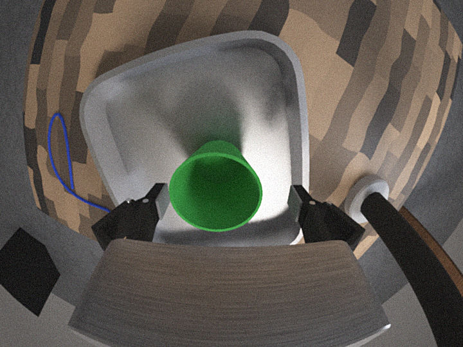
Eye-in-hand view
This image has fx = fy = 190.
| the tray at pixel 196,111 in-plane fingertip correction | left by 3.7cm / up by 6.2cm |
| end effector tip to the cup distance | 7.3cm |
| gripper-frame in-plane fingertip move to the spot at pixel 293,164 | right by 7.9cm / up by 0.0cm |
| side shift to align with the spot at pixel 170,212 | left by 8.8cm |
